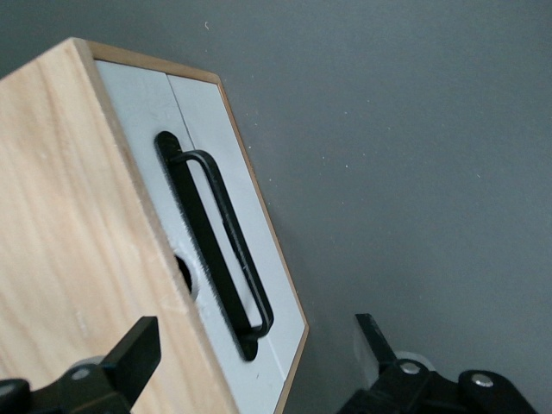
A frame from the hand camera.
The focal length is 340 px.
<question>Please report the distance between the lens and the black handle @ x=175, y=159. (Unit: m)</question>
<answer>0.259 m</answer>
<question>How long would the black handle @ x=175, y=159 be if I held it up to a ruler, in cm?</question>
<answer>16.7 cm</answer>
